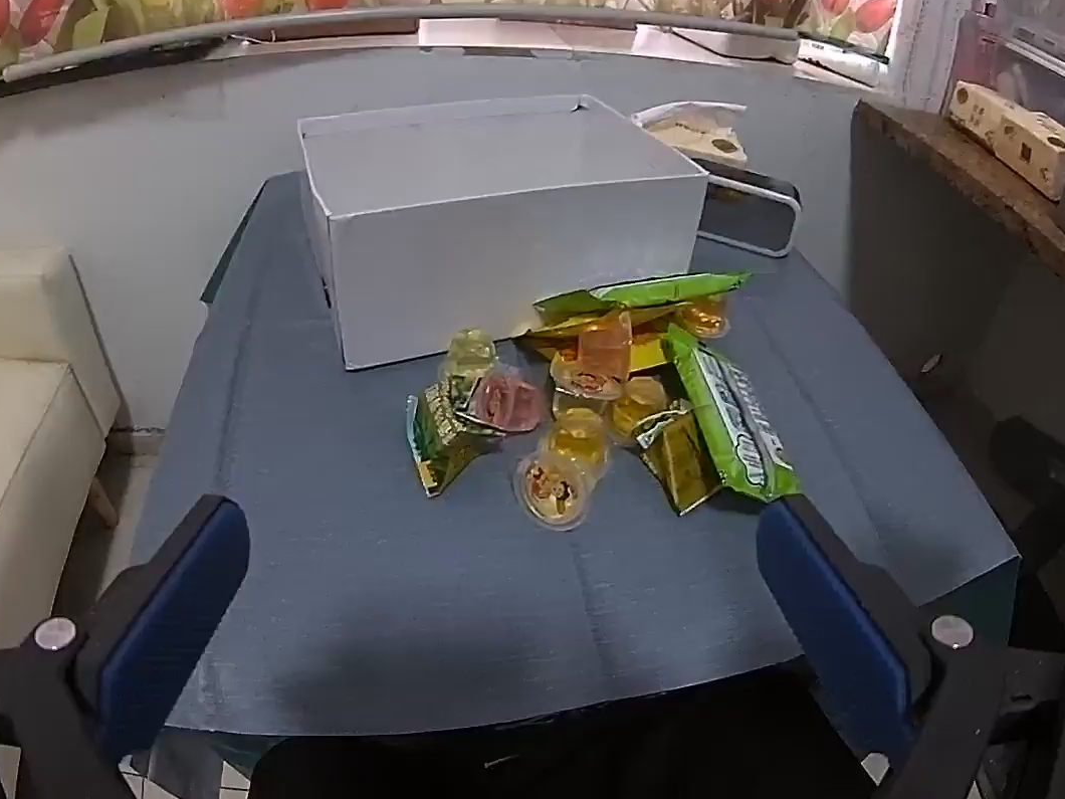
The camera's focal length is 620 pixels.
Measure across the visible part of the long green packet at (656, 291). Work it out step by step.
True size ≈ 16.0 cm
Endpoints: (537, 311), (748, 276)
Apparent size = √((748 − 537)² + (311 − 276)²) = 214 px
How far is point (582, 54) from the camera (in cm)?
73.5
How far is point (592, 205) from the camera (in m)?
0.423
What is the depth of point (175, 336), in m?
0.901
